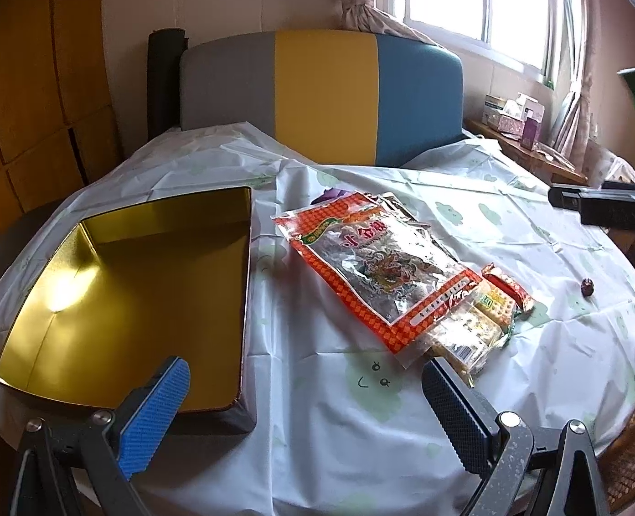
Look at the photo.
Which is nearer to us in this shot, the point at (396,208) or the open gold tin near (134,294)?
The open gold tin near (134,294).
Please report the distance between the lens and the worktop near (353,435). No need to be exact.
165 millimeters.
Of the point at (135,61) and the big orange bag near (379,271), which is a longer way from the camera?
The point at (135,61).
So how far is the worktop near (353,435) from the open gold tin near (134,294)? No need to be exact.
262 millimeters.
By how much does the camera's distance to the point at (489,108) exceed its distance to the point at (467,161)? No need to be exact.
183 millimeters.
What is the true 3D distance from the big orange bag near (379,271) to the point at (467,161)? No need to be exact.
851 millimeters.
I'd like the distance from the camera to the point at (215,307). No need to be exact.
249 millimeters.
